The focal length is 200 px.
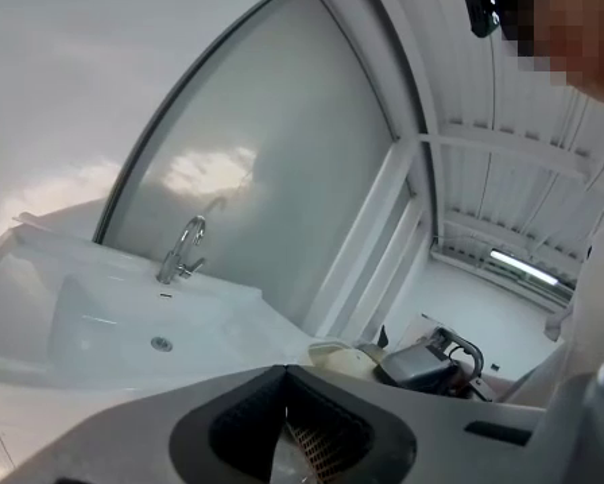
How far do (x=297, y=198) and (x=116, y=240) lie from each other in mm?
942

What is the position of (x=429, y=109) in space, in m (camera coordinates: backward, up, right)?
(-1.492, 1.159, 1.102)

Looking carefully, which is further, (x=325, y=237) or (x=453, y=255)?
(x=453, y=255)

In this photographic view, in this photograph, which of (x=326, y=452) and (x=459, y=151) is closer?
(x=326, y=452)

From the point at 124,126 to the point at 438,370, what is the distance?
0.815 metres

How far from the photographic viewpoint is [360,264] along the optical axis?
1762 millimetres

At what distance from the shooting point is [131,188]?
0.595 m

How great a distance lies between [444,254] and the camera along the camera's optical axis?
3.938 meters

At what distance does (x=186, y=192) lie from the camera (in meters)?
0.754

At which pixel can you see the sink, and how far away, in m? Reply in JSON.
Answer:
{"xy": [120, 321], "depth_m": 0.435}

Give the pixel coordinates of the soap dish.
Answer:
(341,357)

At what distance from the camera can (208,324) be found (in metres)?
0.695

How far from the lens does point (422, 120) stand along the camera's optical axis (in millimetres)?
1756

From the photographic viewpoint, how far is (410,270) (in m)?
3.102

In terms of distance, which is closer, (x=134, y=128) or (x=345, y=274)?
(x=134, y=128)

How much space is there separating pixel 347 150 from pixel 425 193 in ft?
5.449

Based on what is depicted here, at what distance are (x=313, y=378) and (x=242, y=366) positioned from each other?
26.09 inches

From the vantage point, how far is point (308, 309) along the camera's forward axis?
1.693 metres

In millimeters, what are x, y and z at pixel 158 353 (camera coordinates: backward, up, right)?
(-445, -314, -411)
